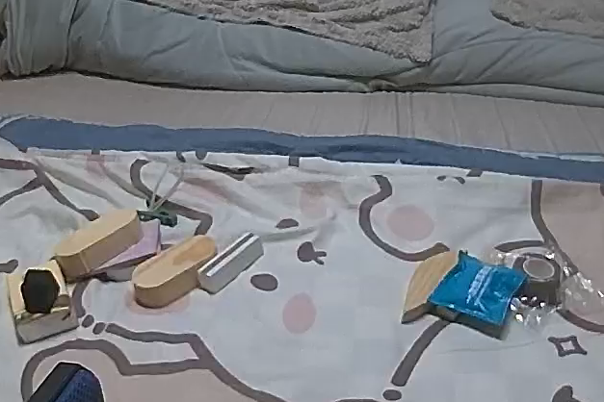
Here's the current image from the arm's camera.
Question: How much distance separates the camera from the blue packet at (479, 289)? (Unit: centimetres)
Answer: It's about 48.4 centimetres away.

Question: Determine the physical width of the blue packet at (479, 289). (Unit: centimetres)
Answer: 5.9 centimetres or so.

